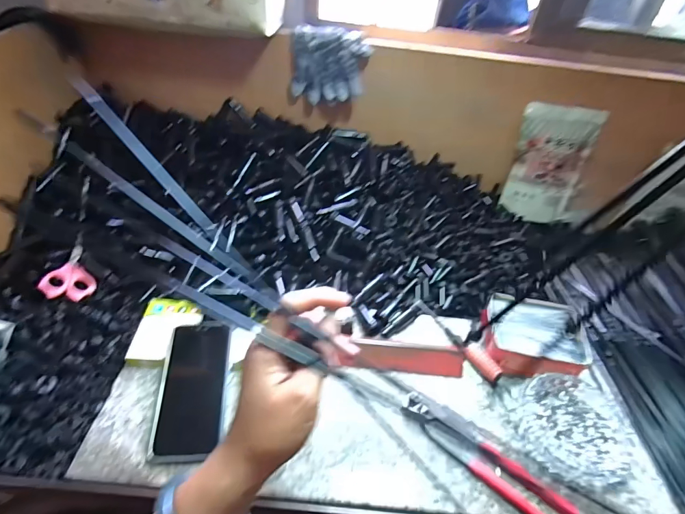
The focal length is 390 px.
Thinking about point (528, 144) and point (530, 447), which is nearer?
point (530, 447)

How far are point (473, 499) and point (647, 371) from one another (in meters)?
0.327

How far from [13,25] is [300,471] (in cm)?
74.8

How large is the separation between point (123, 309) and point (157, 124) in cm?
36.2

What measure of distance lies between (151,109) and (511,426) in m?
0.778

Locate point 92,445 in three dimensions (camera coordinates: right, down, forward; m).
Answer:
(-0.268, 0.202, 0.416)

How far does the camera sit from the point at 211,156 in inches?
28.03

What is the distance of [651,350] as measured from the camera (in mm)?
561

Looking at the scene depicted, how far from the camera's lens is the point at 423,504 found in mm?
403

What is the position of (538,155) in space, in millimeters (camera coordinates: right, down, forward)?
(366, -191, 743)

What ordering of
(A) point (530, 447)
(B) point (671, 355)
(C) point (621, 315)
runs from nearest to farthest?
(A) point (530, 447) → (B) point (671, 355) → (C) point (621, 315)

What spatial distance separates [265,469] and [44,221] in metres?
0.551

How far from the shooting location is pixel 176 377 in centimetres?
46.2

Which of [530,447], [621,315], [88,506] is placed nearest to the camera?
[530,447]

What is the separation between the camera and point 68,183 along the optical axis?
24.33 inches

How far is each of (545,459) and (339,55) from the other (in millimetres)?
656

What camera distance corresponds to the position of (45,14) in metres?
0.633

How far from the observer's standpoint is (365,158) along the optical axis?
2.383ft

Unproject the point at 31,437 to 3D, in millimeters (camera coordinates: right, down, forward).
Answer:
(-339, 197, 423)

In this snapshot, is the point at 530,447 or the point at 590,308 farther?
the point at 590,308

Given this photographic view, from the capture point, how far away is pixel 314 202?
0.654 m

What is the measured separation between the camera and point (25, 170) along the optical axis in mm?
591

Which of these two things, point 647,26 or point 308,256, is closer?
point 308,256
